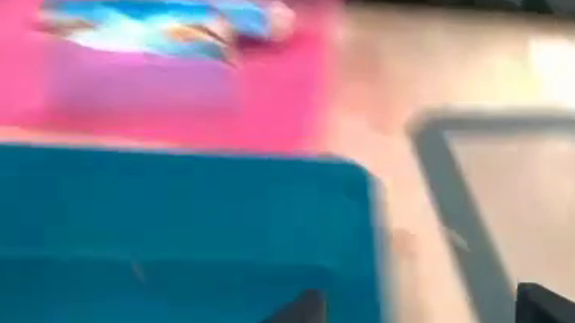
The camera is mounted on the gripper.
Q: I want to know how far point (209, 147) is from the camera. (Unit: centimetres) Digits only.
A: 34.8
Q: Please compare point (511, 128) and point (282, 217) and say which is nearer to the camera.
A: point (282, 217)
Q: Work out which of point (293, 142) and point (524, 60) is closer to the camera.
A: point (293, 142)
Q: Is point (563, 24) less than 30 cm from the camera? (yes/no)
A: no
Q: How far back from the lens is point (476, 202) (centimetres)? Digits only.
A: 31.3
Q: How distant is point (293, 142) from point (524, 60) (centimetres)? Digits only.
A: 25.8
